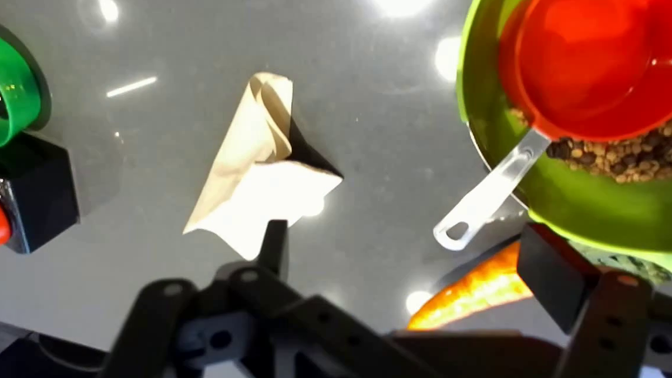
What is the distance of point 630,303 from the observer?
105mm

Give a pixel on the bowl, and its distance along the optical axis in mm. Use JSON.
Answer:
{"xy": [626, 216], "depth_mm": 252}

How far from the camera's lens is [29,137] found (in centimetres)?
48.2

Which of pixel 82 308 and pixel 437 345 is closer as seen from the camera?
pixel 437 345

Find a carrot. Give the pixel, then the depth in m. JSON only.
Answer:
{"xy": [479, 292], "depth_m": 0.325}

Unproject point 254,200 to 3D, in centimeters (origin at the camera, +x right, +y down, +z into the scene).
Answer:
(-7.0, 1.0, 37.0)

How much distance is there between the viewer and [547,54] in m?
0.26

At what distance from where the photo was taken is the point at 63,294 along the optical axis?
64.0 cm

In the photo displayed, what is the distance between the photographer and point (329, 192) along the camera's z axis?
383 millimetres

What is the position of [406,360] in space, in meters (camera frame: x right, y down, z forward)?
(0.013, 0.030, 0.077)

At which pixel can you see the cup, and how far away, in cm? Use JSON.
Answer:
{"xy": [587, 57], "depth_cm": 26.0}

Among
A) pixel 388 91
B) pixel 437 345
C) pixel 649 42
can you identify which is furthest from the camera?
pixel 388 91

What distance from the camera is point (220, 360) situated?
115mm

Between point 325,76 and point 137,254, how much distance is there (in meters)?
0.35

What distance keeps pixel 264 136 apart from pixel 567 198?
22.0 cm

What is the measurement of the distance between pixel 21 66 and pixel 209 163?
216mm

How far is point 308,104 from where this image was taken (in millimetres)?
349

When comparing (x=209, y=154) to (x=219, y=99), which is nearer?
(x=219, y=99)

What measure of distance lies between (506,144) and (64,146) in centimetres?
45.7

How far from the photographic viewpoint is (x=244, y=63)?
0.35 m
